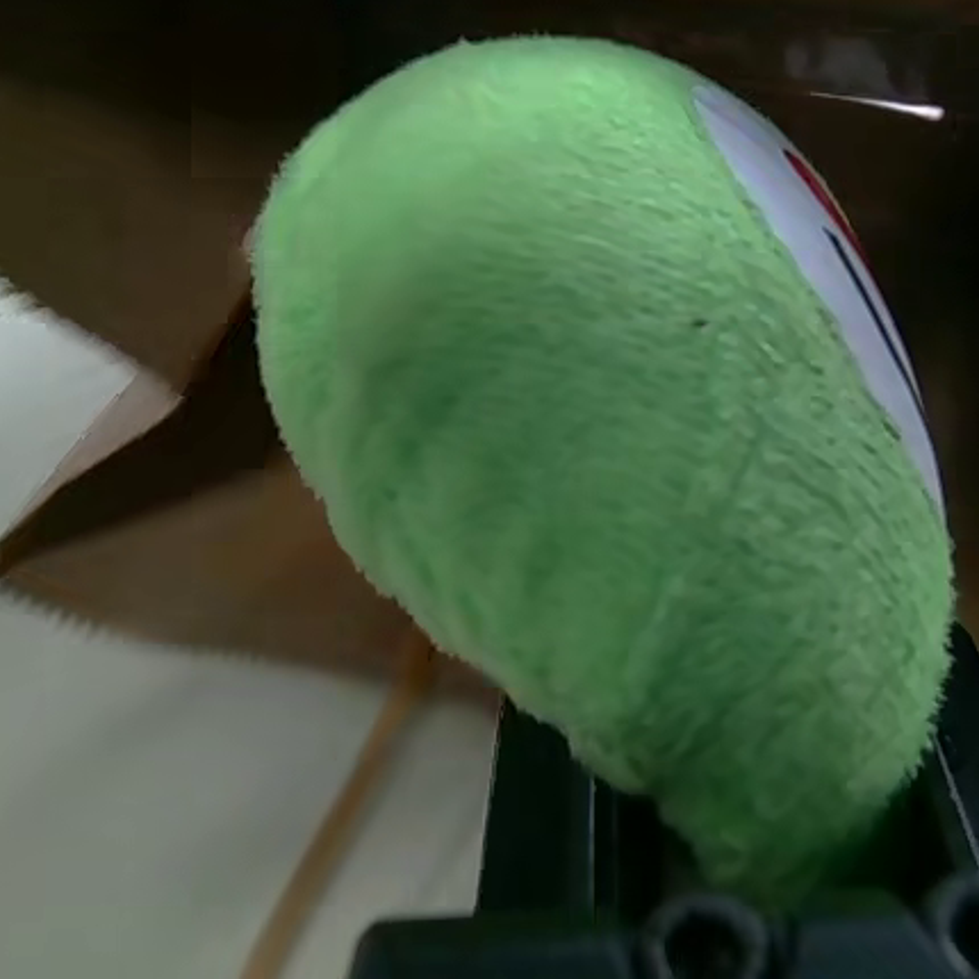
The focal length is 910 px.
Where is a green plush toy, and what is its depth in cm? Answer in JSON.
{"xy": [590, 385], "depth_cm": 5.6}
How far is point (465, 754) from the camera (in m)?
0.146
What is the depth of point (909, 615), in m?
0.059
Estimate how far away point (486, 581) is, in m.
0.057
